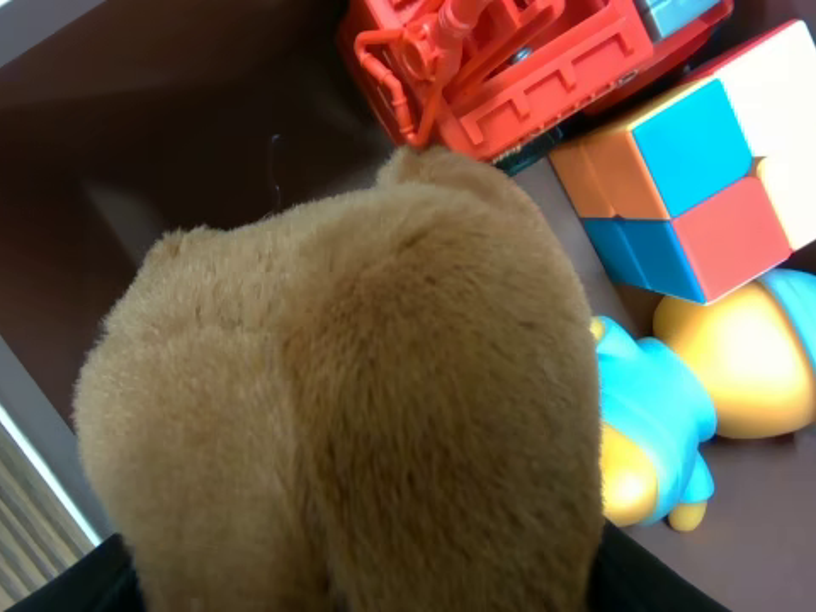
### Were the yellow-and-blue duck toy near (752, 368) and the tan rounded toy near (337, 415) swapped, would the camera then see the yellow-and-blue duck toy near (752, 368) to the right or left of the tan rounded toy near (337, 415)?
left

### Which of the yellow-and-blue duck toy near (752, 368) or the colored cube near (813, 175) sits with a smaller gap to the image's upper border?
the colored cube

### If columns are counted from the image's left edge, is the yellow-and-blue duck toy near (752, 368)'s column number minus the tan rounded toy near (337, 415)'s positive or negative?
positive

### Pulling the colored cube near (813, 175) toward the side edge of the photo it's closest to: right or left?
right

### If the two were slid sideways, each keeping its distance from the camera, until they overlapped in the picture, which of the tan rounded toy near (337, 415) or the colored cube near (813, 175) would be on top?
the tan rounded toy

### If someone said the yellow-and-blue duck toy near (752, 368) is nearer the camera than the tan rounded toy near (337, 415), would they be wrong or right?
wrong

